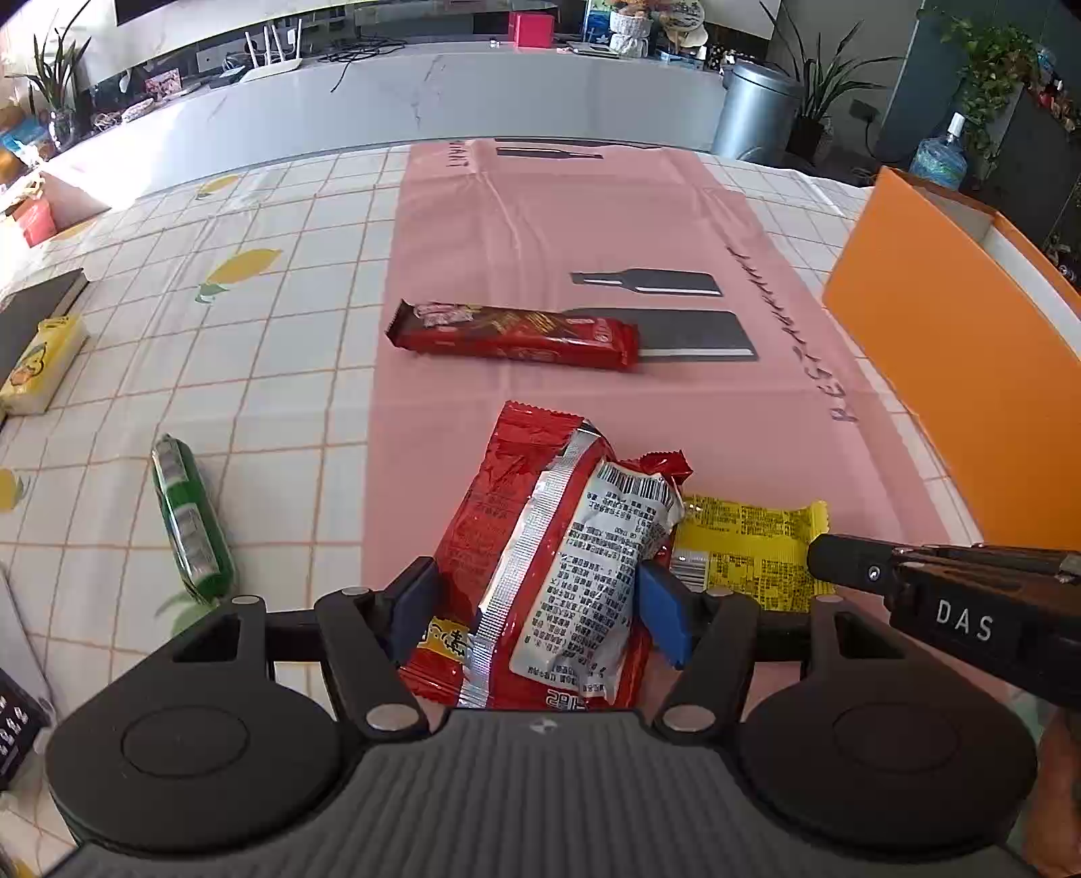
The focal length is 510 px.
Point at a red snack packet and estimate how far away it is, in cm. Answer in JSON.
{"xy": [433, 327], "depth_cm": 23.6}
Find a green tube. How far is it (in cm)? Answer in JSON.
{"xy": [204, 562], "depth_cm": 15.0}
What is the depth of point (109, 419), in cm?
20.4
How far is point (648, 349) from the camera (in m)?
0.261
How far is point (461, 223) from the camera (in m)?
0.319
